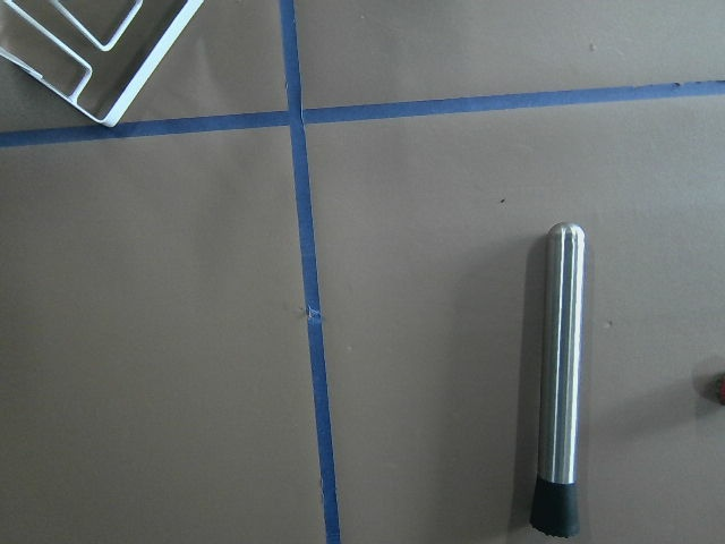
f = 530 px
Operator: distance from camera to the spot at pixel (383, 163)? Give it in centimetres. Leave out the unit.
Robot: 36.0
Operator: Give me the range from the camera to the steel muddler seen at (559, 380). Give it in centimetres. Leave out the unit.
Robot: 35.2
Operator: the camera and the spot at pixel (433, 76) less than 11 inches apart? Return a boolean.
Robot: false
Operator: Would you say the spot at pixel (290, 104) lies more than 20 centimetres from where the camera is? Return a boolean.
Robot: true
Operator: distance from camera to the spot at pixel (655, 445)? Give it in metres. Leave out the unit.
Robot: 0.377
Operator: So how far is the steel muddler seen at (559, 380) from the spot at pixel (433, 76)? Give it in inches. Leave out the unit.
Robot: 8.7
